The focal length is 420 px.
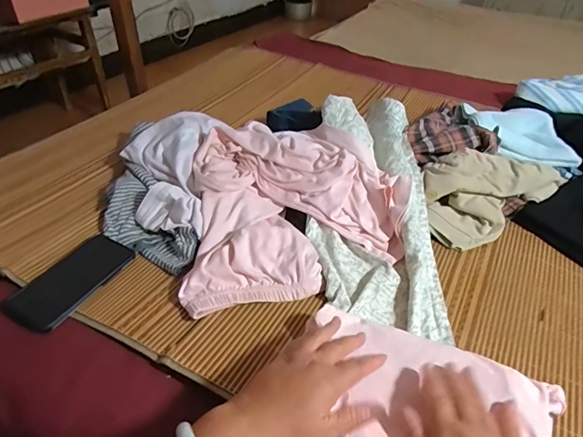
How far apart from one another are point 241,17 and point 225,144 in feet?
7.078

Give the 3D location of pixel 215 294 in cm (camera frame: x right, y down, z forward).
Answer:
(-9.9, 9.9, 55.5)

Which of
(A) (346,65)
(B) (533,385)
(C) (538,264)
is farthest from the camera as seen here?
(A) (346,65)

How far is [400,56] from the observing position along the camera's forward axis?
4.690 ft

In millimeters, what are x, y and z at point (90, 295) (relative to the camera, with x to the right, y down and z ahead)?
(-268, 102, 562)

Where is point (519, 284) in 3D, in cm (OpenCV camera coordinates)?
(33.7, 9.8, 62.6)

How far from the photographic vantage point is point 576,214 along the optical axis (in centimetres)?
73.2

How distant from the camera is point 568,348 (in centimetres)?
53.5

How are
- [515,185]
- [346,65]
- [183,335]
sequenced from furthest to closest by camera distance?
[346,65] → [515,185] → [183,335]

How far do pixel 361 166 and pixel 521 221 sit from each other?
28.9 centimetres

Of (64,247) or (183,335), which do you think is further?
(64,247)

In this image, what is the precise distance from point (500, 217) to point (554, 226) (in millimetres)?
94

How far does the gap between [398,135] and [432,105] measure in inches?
12.08

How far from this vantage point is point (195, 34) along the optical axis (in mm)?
2318

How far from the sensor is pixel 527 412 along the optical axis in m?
0.423

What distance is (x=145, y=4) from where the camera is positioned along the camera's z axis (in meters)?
1.998

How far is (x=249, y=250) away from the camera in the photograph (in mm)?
596

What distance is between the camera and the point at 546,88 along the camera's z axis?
40.32 inches

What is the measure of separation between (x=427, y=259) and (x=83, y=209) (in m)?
0.560

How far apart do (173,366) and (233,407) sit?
0.146m

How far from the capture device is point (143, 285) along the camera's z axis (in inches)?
22.88

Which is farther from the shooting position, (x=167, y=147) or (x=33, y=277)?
(x=167, y=147)

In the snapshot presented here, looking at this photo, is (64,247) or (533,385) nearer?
(533,385)
